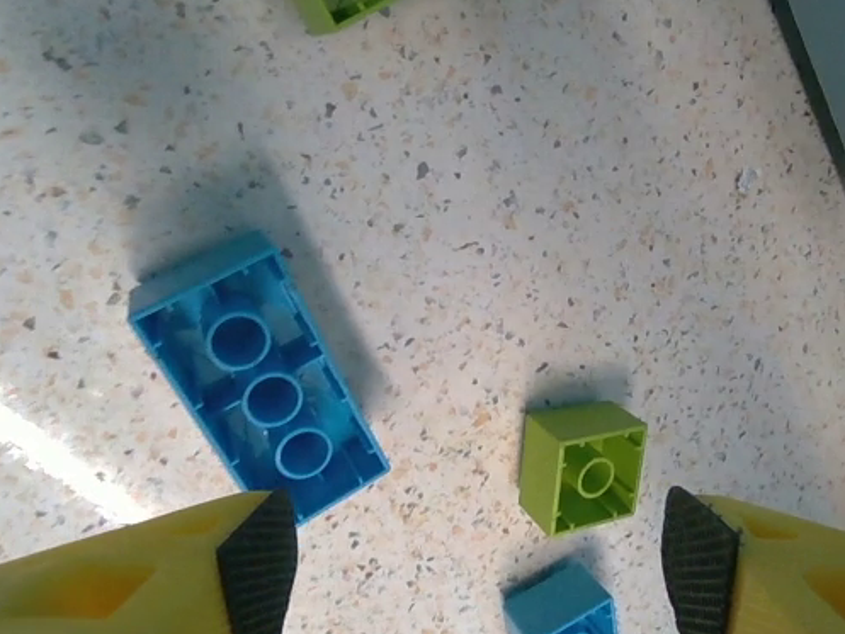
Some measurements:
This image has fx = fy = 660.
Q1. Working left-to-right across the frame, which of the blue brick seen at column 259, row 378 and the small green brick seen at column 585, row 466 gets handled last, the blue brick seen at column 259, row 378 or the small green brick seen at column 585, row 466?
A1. The small green brick

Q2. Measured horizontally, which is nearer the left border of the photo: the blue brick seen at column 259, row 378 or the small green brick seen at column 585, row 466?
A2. The blue brick

